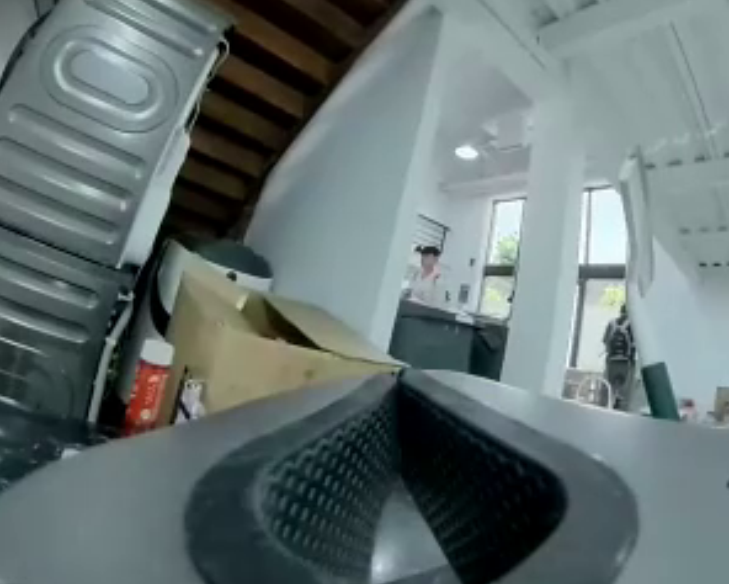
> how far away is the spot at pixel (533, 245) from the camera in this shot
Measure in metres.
1.836 metres
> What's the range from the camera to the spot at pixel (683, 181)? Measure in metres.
2.602 metres
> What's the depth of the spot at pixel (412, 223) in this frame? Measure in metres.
1.422 metres
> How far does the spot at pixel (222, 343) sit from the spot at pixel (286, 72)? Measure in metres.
1.675 metres
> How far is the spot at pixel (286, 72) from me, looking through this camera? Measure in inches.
72.3 inches
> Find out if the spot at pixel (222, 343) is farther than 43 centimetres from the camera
Yes
